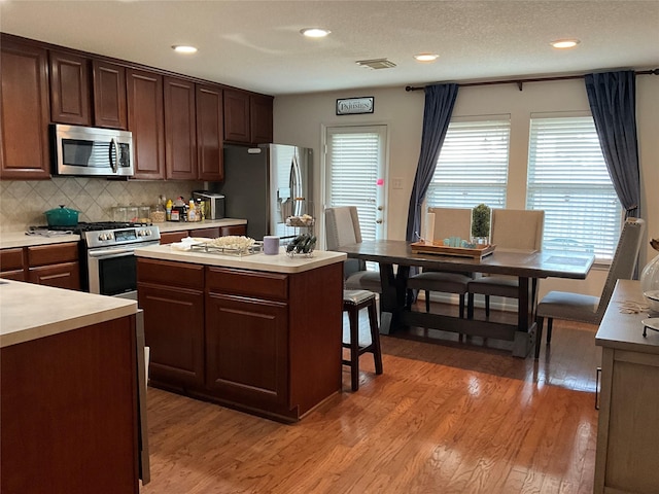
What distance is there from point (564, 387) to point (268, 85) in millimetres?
3970

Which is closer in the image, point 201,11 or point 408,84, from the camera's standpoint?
point 201,11

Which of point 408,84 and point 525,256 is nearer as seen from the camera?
point 525,256

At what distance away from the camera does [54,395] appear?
4.99 feet

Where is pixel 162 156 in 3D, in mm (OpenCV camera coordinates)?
(-1531, -824, 4988)

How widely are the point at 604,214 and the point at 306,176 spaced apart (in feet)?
9.81

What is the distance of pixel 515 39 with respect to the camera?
3.67m

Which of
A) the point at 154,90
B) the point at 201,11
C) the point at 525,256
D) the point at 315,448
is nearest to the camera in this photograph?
the point at 315,448

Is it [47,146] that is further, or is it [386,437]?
[47,146]

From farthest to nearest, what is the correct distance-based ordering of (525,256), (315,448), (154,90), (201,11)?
(154,90) > (525,256) > (201,11) > (315,448)

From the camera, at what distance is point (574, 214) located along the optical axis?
5.00m

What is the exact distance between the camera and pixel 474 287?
14.2ft

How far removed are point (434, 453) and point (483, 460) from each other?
0.22 metres

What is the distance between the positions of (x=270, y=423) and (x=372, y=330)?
97 cm

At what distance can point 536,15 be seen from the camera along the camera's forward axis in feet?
10.3

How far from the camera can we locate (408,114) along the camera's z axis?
18.4 ft

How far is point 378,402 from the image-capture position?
314 cm

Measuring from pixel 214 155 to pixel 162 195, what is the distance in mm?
659

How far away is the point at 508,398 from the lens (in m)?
3.21

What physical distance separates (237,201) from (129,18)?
8.58 feet

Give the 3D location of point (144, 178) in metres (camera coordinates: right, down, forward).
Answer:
(-1.64, -0.61, 4.85)

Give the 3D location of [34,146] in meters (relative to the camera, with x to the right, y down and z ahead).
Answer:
(-2.13, -0.72, 3.93)

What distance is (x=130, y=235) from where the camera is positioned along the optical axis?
14.2 feet
